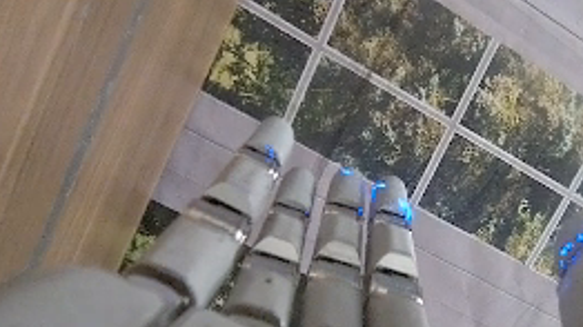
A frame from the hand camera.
What's the front-to-back distance from the spot at (56, 130) to the spot at (548, 5), relative to the camera? (in millimeters) Answer in JSON.
Answer:
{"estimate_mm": 218}
From where this photo was taken, how far away is the spot at (546, 25)? (in millimeters) Answer in JSON.
Answer:
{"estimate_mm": 603}
Determine whether the spot at (426, 196) is located at a distance greater than 500 mm from the camera. Answer in JSON.
Answer:
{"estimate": true}
the spot at (277, 78) further than 500 mm from cam
Answer in JSON.
Answer:
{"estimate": true}
